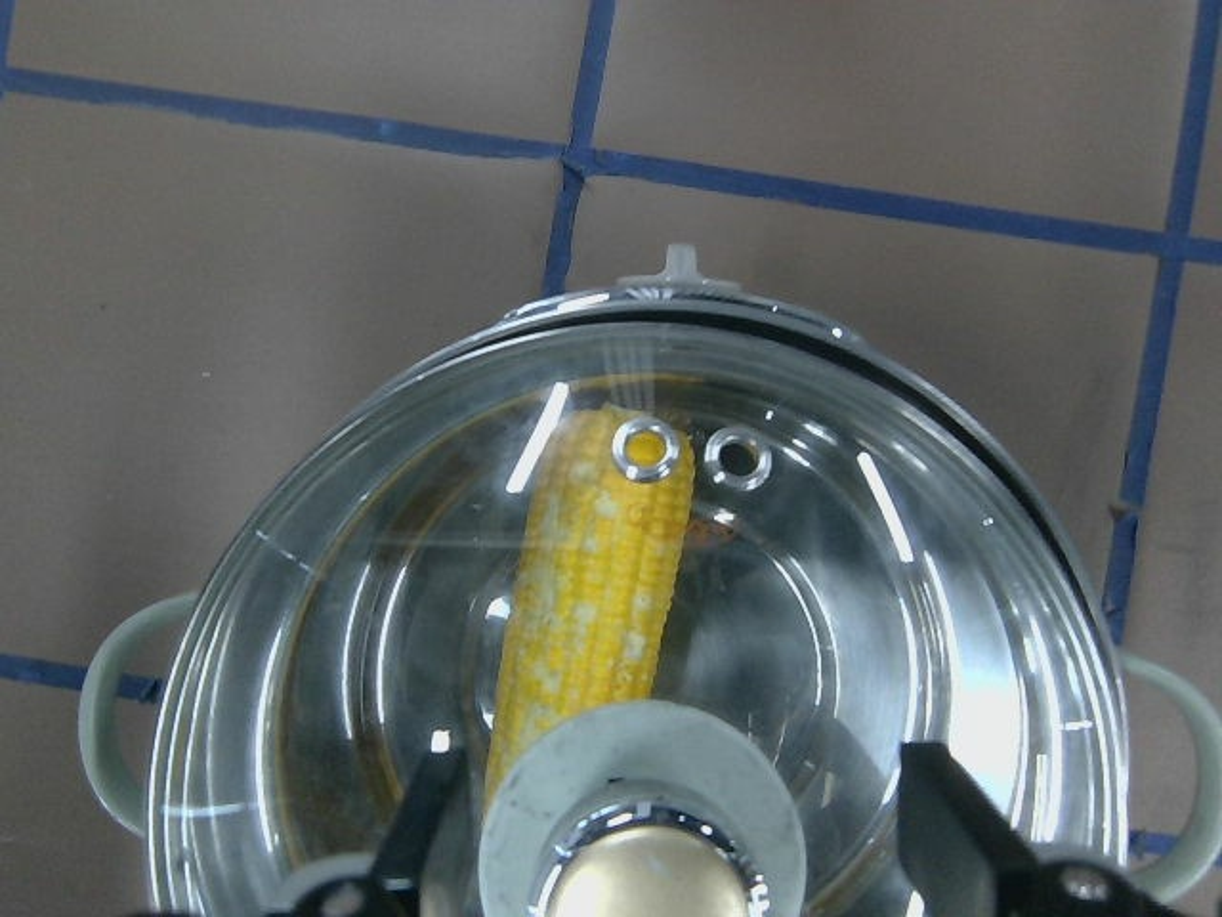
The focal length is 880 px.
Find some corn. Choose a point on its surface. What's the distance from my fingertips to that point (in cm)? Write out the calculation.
Where the fingertips would meet: pixel (682, 784), depth ≈ 16.0 cm
Corn: pixel (604, 533), depth ≈ 25.8 cm
Ahead = object depth - fingertip depth = 25.8 - 16.0 = 9.8 cm
Right of the fingertips ≈ -1.6 cm
Down from the fingertips ≈ -3.6 cm
Straight-line distance = √(ahead² + right² + down²) = √(9.8² + (-1.6)² + (-3.6)²) = 10.6 cm
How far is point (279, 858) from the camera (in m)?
0.235
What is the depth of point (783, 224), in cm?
35.2
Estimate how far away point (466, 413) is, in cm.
23.3
